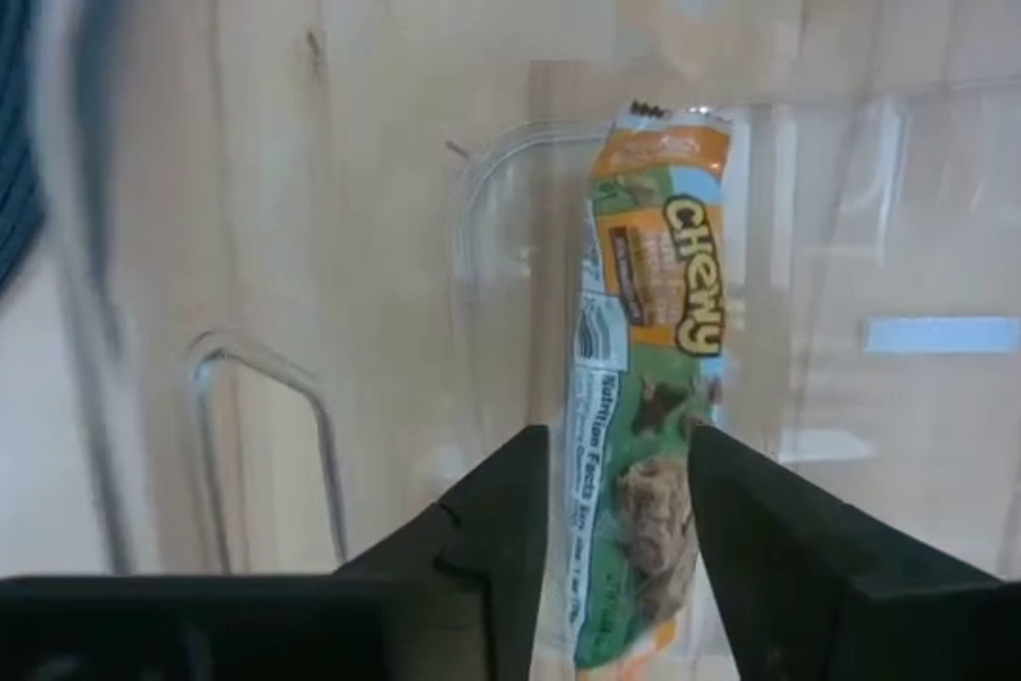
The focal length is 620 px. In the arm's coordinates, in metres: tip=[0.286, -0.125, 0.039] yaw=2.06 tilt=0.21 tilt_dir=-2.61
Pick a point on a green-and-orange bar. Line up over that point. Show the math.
Green-and-orange bar: at (645, 341)
Where the gripper would land: (604, 399)
Error right in the image ≈ 0.009 m
Error up in the image ≈ 0.015 m
Image right, in the arm's axes = (cos(yaw), sin(yaw)) = (cos(2.06), sin(2.06)) = (-0.470, 0.883)
Image up, in the arm's axes = (-sin(yaw), cos(yaw)) = (-0.883, -0.470)
Move = error right × image right + error up × image up = 0.009 × (-0.470, 0.883) + 0.015 × (-0.883, -0.470) = (-0.017, 0.001) m
Target = tip + move = (0.286, -0.125) + (-0.017, 0.001) = (0.269, -0.124) m
Distance to move = √((-0.017)² + 0.001²) = 0.017 m
Lined up before moving (within 0.02 m)? 0.017 < 0.02, so yes
